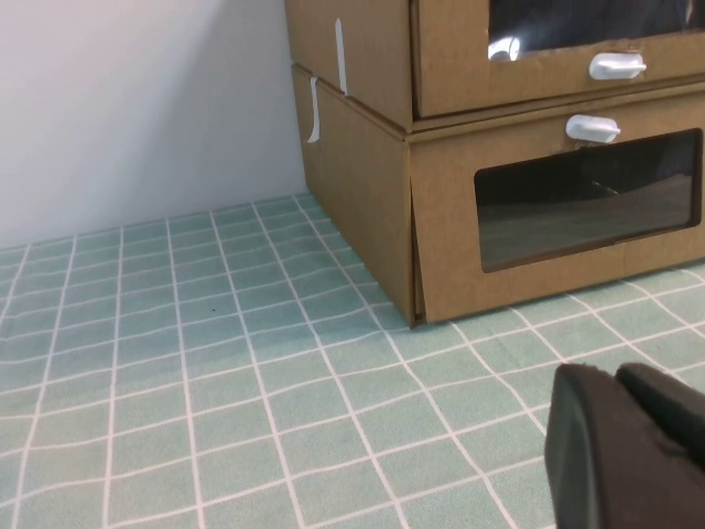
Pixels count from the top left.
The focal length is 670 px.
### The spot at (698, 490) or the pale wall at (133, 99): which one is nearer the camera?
The spot at (698, 490) sits closer.

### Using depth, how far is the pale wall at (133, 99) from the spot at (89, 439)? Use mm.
Estimated: 358 millimetres.

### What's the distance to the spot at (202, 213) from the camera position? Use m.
Looks like 0.681 metres.

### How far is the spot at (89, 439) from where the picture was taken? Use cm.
38.3 centimetres.

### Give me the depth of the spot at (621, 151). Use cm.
Roughly 44.5 centimetres.

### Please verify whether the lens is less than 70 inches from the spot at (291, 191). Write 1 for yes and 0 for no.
1

